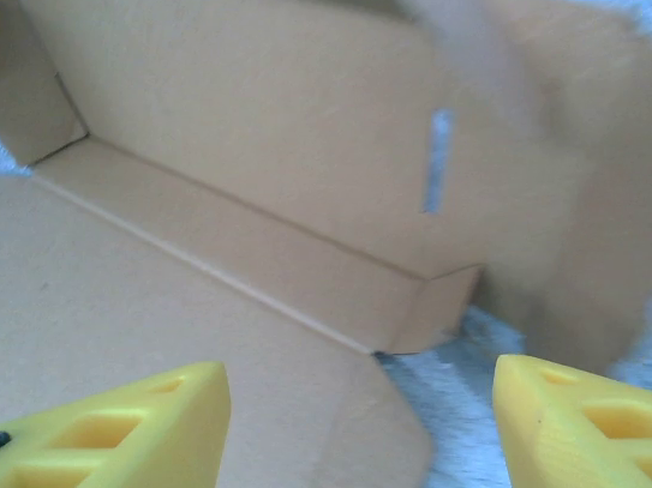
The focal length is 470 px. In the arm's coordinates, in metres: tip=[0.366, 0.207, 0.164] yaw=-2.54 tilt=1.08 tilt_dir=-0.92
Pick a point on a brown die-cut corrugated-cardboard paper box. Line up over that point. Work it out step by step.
Brown die-cut corrugated-cardboard paper box: at (216, 95)
Going straight down, the gripper lands at: (397, 470)
Error right in the picture ~ -0.078 m
Error up in the picture ~ 0.162 m
Picture right, in the arm's axes = (cos(yaw), sin(yaw)) = (cos(-2.54), sin(-2.54)) = (-0.824, -0.566)
Picture up, in the arm's axes = (-sin(yaw), cos(yaw)) = (0.566, -0.824)
Move = error right * picture right + error up * picture up = -0.078 * (-0.824, -0.566) + 0.162 * (0.566, -0.824) = (0.156, -0.089) m
New position = tip + move = (0.366, 0.207) + (0.156, -0.089) = (0.522, 0.118) m
Distance to move = sqrt(0.156**2 + (-0.089)**2) = 0.180 m
Lined up to begin with (within 0.02 m)? 0.180 >= 0.02, so no
